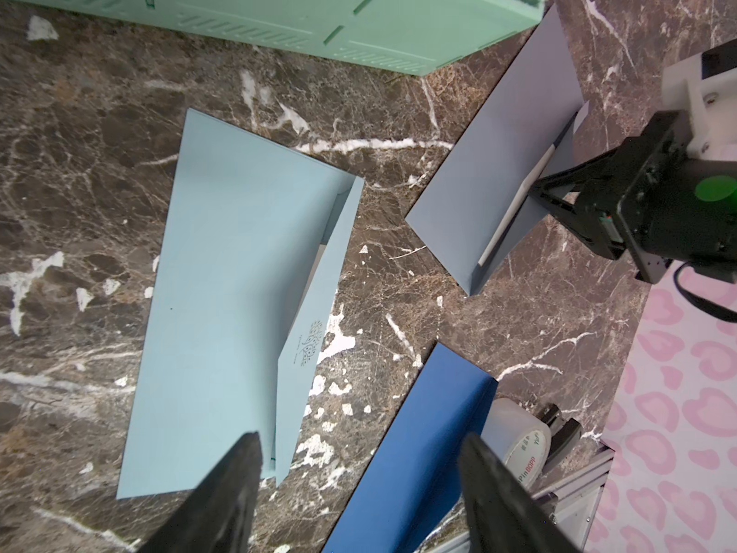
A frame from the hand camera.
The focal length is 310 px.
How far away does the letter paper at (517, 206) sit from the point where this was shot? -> 30.4 centimeters.
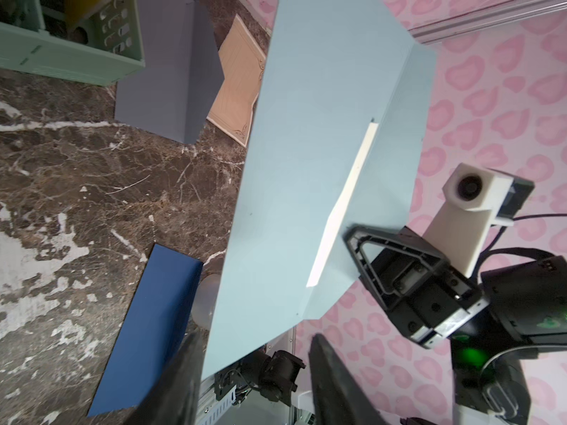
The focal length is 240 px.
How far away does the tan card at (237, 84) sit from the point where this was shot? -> 48.5 centimeters.
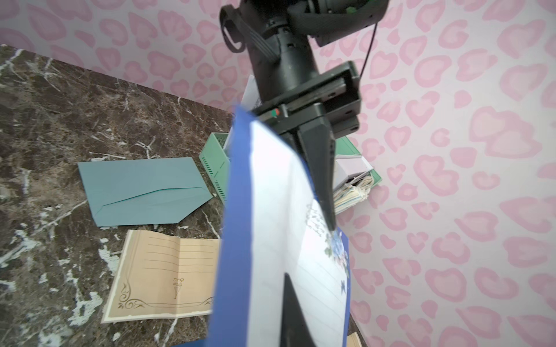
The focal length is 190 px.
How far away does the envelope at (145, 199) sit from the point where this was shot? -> 38.7 centimeters.
